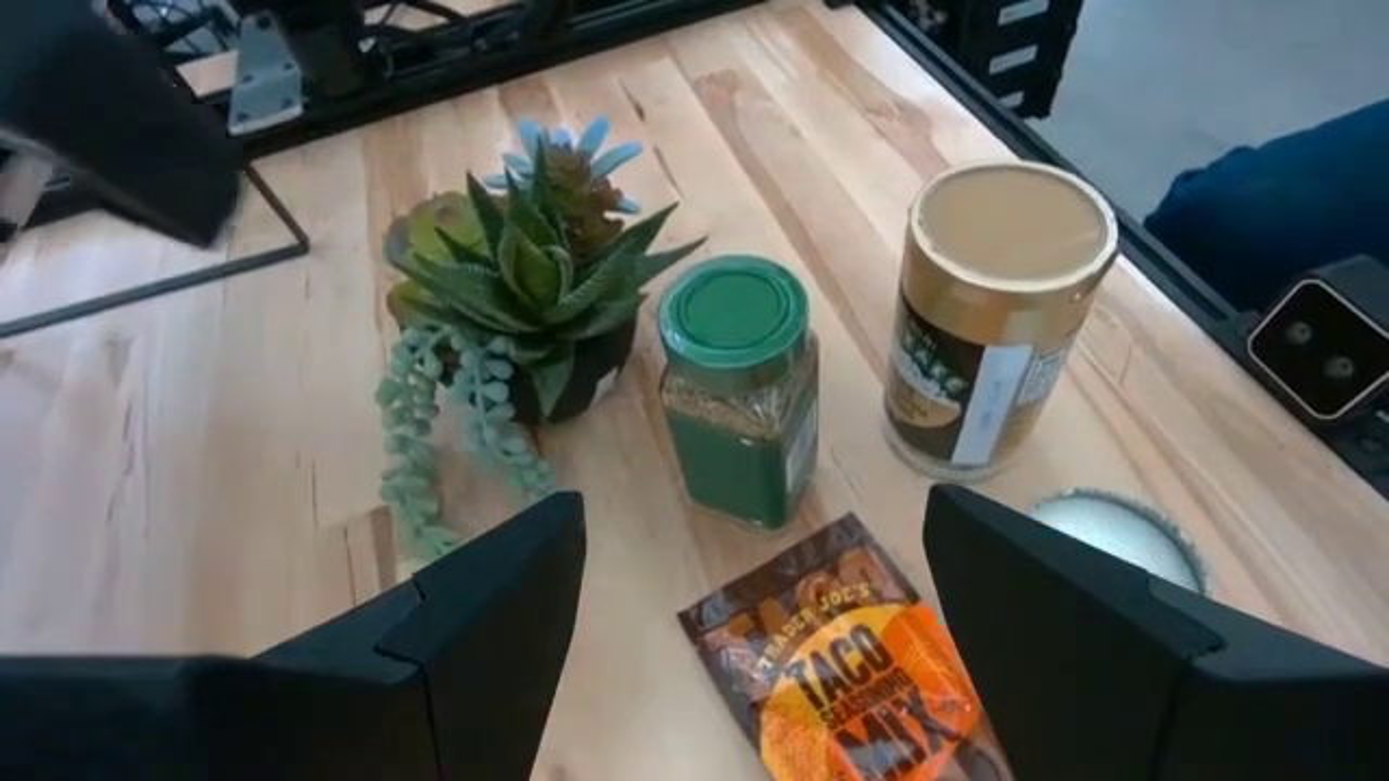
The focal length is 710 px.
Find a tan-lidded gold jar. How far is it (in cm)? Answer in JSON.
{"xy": [999, 315], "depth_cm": 20.3}
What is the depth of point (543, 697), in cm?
8.5
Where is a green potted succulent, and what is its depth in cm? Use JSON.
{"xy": [511, 293], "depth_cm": 25.1}
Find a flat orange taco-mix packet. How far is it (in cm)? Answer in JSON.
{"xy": [856, 673], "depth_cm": 23.9}
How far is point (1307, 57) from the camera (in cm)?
159.9
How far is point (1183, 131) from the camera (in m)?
1.502
